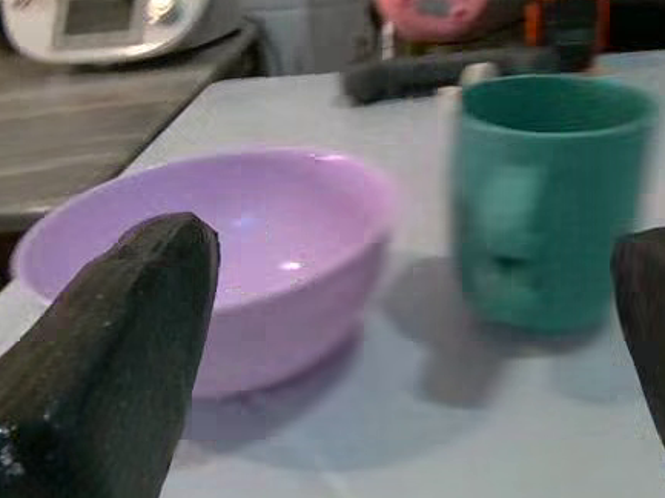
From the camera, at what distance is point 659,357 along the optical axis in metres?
0.086

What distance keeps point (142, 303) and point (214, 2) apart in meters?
0.816

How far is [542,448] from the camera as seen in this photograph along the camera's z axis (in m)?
0.214

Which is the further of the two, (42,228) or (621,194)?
(42,228)

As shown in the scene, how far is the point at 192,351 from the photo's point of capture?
0.306ft

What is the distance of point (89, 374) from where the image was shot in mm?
63

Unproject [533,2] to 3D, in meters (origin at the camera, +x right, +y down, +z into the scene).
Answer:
(0.202, -0.247, 0.601)

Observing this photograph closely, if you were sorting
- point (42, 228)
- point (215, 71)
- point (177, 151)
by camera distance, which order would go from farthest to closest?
point (215, 71), point (177, 151), point (42, 228)

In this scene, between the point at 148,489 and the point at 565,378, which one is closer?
the point at 148,489

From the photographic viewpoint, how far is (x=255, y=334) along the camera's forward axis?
0.204 metres

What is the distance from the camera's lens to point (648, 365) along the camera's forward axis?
0.090 metres

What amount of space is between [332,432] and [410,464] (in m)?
0.031

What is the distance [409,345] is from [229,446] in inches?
3.30

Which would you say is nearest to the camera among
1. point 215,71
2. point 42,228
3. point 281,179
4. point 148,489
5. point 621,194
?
point 148,489

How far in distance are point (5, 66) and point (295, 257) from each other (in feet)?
2.503

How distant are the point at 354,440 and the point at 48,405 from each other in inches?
6.99

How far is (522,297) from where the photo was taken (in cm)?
23.1

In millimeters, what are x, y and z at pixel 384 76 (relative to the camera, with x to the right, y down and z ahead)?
(49, -161, 571)

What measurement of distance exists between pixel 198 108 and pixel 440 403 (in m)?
0.473

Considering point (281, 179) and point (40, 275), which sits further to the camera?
point (281, 179)

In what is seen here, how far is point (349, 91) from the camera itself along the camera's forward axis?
579 millimetres

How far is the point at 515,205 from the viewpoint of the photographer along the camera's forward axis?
20.3 centimetres

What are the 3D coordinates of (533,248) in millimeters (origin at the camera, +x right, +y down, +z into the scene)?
(70, 0, 214)
